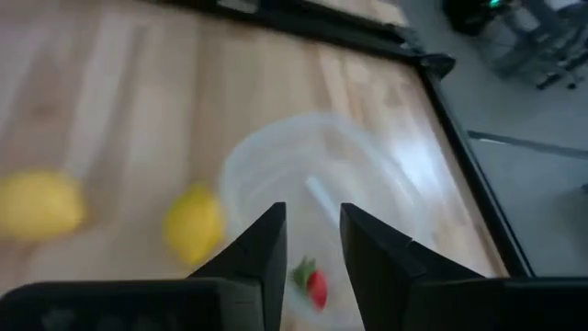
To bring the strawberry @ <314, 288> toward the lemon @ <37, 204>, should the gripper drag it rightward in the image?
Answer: no
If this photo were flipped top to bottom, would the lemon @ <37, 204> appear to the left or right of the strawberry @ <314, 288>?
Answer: left
